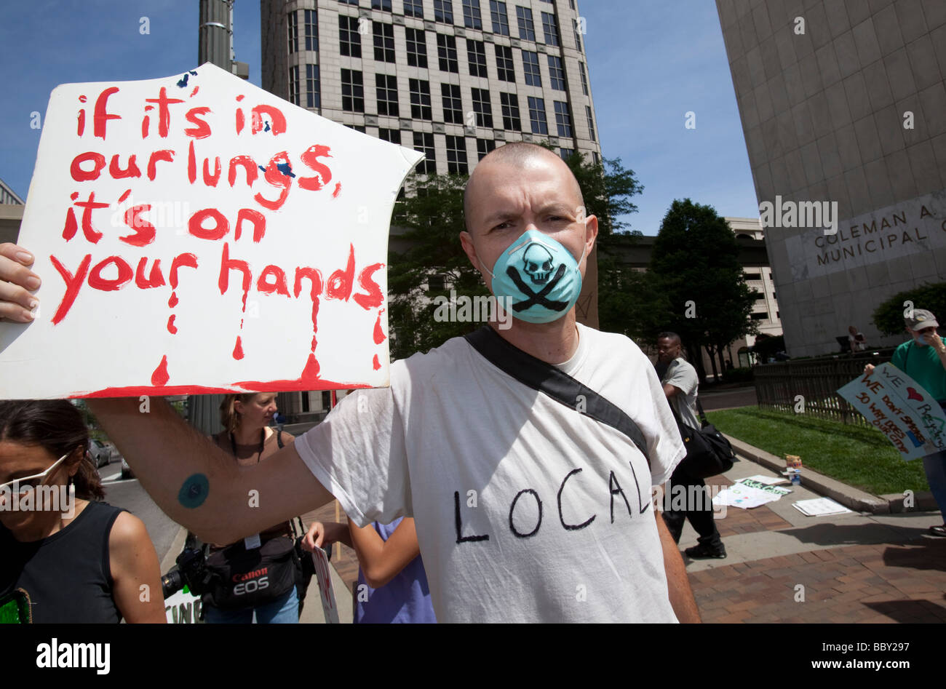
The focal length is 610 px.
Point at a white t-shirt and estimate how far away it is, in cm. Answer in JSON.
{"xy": [511, 482], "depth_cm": 87.9}
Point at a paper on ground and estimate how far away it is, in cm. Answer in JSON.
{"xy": [748, 494], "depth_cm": 404.5}
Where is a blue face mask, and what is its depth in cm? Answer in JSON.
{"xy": [536, 279], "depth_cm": 96.6}
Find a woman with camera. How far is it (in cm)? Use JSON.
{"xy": [256, 554], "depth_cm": 186.3}
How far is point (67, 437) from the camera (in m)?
1.309
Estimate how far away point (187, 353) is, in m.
0.848
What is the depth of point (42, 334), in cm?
82.3
